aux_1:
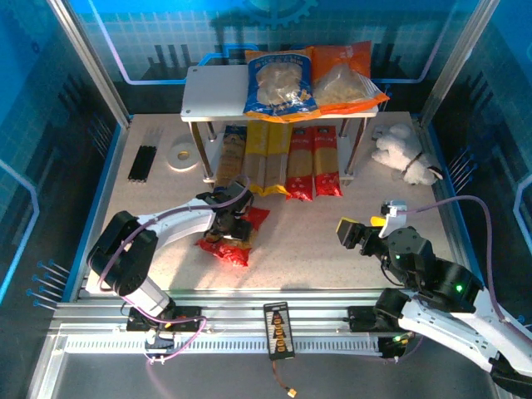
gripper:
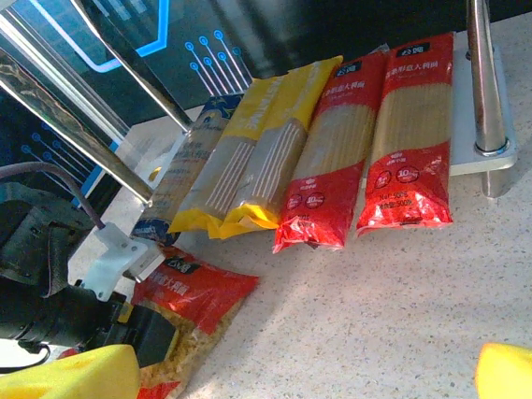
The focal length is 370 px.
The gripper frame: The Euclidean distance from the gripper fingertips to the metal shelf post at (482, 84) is 28.8cm.
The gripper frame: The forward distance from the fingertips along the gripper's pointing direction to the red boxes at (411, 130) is 30.2cm.
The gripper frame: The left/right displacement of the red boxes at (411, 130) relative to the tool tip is 10.8cm to the right.
